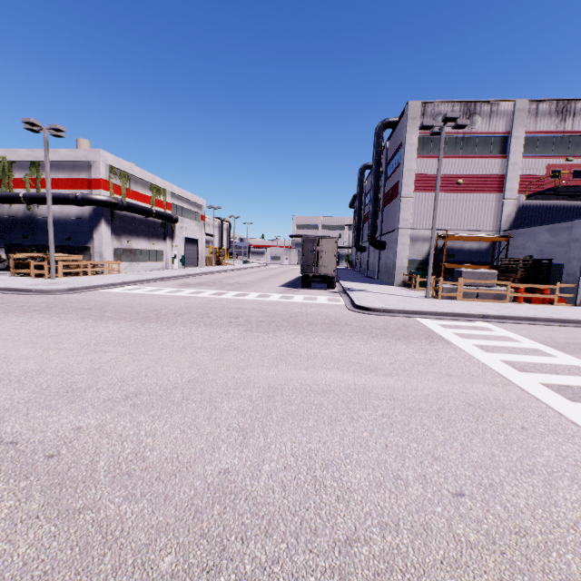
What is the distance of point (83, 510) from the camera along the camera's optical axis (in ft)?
8.87

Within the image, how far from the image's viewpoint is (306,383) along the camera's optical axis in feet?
18.5

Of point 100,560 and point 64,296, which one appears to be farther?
point 64,296

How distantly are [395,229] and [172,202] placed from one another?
2867 centimetres

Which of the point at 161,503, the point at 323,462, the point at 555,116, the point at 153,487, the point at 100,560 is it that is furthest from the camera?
the point at 555,116

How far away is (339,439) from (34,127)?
84.8ft

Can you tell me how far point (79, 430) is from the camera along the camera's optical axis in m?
3.89

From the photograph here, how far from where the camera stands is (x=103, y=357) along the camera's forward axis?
21.6 ft

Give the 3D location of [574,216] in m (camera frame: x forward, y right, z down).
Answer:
(23.11, 22.57, -5.89)

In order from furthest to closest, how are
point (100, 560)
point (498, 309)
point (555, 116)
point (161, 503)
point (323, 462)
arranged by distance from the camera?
point (555, 116), point (498, 309), point (323, 462), point (161, 503), point (100, 560)

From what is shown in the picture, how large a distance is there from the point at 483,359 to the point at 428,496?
18.8ft

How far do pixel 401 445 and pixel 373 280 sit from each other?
1154 inches

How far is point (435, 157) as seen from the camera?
2375 centimetres

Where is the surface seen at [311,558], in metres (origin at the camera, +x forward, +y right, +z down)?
(2.35, 0.17, 2.17)

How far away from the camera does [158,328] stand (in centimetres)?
928

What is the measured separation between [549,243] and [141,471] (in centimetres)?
2440

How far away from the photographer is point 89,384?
5.23 meters

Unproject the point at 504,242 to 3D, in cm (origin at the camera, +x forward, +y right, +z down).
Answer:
(2330, 1715, -382)

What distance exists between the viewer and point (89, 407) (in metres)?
4.48

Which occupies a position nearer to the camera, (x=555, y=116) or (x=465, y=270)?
(x=465, y=270)

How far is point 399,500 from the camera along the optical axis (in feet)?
9.70

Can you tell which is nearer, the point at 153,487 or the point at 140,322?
the point at 153,487

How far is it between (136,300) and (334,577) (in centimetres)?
1472
